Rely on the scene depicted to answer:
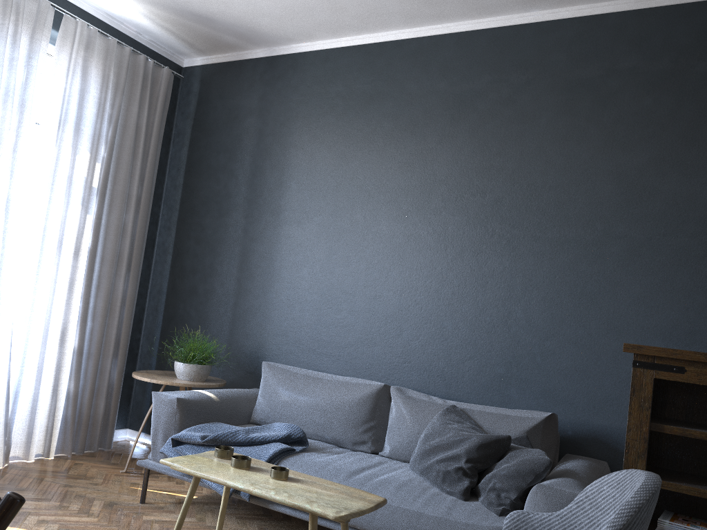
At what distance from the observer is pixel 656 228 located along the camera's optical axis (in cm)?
307

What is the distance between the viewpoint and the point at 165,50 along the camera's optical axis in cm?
469

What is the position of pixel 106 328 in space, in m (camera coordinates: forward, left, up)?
(4.23, 1.70, -0.37)

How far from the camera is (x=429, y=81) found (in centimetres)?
380

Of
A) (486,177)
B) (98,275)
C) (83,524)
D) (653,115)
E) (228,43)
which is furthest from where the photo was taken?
(228,43)

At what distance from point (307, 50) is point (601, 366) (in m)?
2.84

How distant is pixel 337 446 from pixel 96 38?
2.99 m

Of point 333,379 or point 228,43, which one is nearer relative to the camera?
point 333,379

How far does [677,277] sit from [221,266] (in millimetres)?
2922

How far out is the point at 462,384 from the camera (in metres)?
3.45

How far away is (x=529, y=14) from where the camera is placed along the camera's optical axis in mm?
3523

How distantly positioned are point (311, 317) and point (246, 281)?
609 mm

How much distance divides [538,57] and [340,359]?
214 centimetres

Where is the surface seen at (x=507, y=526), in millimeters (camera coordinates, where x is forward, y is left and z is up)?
(1984, -498, -818)

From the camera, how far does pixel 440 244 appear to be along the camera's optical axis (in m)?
3.63

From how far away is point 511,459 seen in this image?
2.59 metres

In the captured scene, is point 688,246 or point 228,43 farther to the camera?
point 228,43

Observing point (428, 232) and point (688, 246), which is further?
point (428, 232)

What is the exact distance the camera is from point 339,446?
3.41 meters

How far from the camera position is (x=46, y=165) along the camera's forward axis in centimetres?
376

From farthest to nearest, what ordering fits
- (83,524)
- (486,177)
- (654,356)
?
(486,177) > (83,524) > (654,356)

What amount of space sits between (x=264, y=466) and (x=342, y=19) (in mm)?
2859

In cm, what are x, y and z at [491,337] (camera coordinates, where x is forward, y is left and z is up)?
(341, -77, -35)
